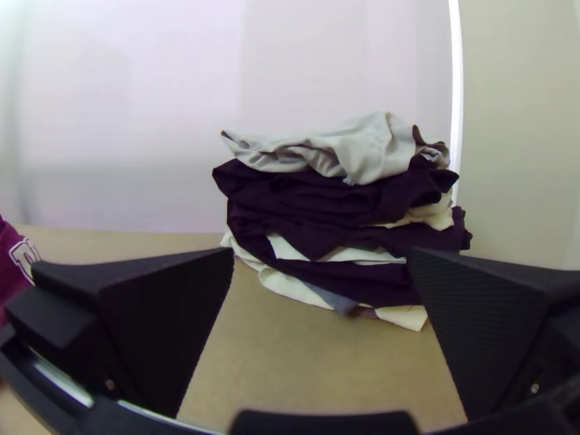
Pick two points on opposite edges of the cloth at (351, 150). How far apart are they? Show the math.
Real size ≈ 23.0 cm
Opposite edges: (244, 164), (423, 141)
Size in pixels = √((423 - 244)² + (164 - 141)²) = 180 px
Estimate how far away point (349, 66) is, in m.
0.624
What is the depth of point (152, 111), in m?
0.548
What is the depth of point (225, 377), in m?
0.192
